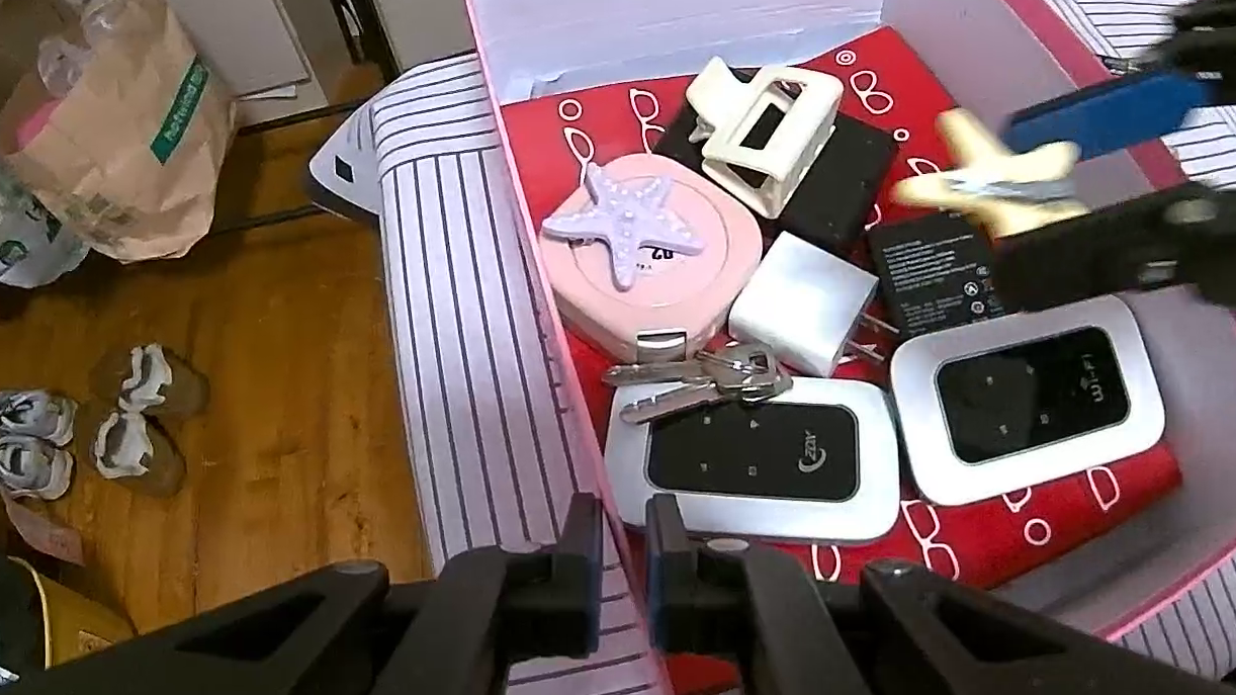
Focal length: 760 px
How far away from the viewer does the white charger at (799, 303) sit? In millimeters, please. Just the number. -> 257
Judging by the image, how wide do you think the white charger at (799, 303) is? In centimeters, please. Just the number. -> 4.1
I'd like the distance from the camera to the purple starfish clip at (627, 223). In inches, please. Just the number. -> 10.0
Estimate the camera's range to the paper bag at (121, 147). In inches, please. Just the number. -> 31.5
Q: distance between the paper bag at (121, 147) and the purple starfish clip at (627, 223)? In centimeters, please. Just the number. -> 86.4
